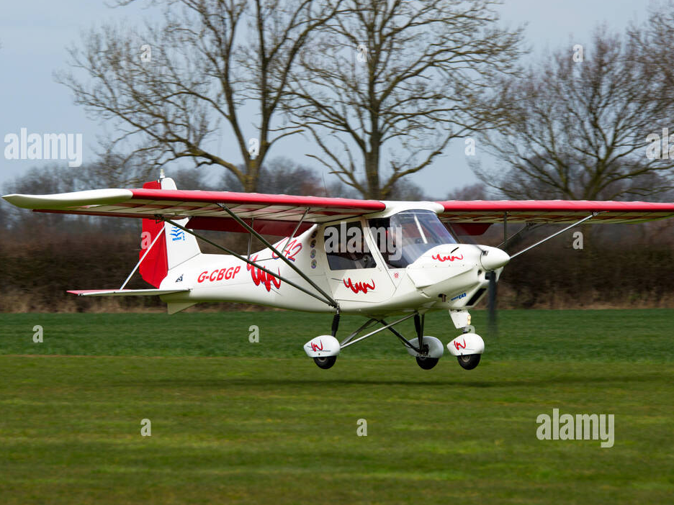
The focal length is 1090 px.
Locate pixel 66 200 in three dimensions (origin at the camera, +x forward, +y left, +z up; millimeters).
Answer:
(12805, 3149, 607)

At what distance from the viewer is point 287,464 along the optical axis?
29.4 feet

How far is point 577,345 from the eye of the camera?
77.5 feet

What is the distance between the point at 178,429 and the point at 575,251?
3105 centimetres

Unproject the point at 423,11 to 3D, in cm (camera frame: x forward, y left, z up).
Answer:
(4194, -330, 923)

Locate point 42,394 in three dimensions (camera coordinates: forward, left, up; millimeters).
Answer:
(14812, 3975, -1923)

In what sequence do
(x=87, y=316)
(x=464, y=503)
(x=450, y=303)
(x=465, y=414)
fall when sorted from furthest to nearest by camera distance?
(x=87, y=316) → (x=450, y=303) → (x=465, y=414) → (x=464, y=503)

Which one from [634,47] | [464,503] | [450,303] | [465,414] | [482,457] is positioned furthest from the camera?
[634,47]

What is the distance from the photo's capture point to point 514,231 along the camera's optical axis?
117ft

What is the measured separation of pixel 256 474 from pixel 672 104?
1592 inches

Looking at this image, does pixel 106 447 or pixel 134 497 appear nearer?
pixel 134 497

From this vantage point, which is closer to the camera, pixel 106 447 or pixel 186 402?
pixel 106 447

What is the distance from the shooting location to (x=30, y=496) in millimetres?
7770

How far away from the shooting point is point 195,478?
841 cm

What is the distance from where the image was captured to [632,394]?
14.2m

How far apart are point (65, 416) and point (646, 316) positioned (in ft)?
87.4

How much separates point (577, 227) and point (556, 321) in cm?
858

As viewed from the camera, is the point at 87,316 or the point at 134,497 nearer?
the point at 134,497

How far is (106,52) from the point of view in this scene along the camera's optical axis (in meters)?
41.1

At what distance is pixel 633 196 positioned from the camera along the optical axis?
45.1m

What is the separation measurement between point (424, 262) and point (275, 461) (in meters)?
6.82

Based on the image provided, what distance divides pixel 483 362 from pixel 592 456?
1057 centimetres

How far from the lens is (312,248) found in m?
17.2
